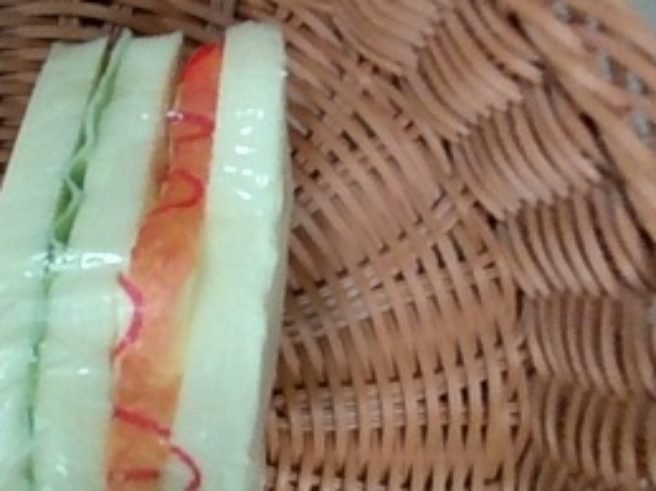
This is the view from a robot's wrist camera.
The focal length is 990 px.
Estimate the camera's range to the spot at (345, 11). Reply in plain English.

The camera sees the spot at (345, 11) at a depth of 196 millimeters.

How far away from the viewer does the sandwich at (120, 388) sit? Reply in plain English. (Use 'unknown' if it's out of view.)

In this image, the depth of the sandwich at (120, 388) is roughly 144 millimeters.

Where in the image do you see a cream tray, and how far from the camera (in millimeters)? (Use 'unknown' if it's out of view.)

unknown

